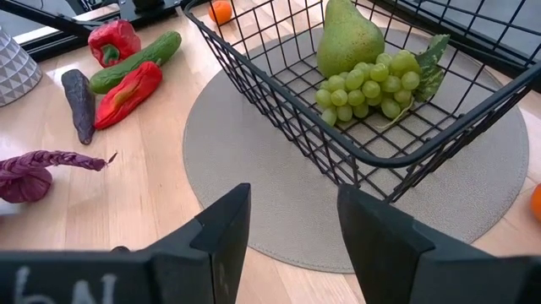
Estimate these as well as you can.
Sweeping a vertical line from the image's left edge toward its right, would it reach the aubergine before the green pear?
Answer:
yes
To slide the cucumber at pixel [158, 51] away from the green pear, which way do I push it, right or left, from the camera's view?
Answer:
left
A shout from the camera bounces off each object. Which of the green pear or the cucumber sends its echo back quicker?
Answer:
the green pear
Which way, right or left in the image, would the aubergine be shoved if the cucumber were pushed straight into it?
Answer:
left
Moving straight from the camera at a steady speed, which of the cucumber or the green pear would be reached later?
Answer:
the cucumber
